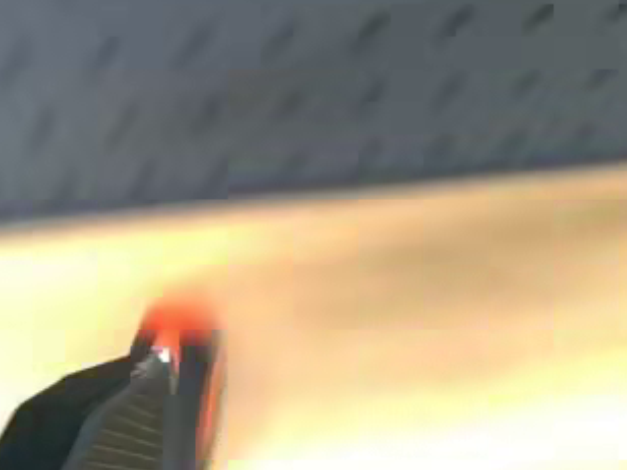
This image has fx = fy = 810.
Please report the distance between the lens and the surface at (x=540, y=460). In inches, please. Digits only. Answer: 8
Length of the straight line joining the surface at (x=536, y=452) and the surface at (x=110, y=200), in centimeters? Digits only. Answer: 15
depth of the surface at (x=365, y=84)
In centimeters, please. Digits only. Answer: 23
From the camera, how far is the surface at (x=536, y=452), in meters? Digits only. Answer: 0.21
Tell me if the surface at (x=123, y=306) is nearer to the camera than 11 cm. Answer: No.
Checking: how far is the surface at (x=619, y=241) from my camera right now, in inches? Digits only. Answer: 10
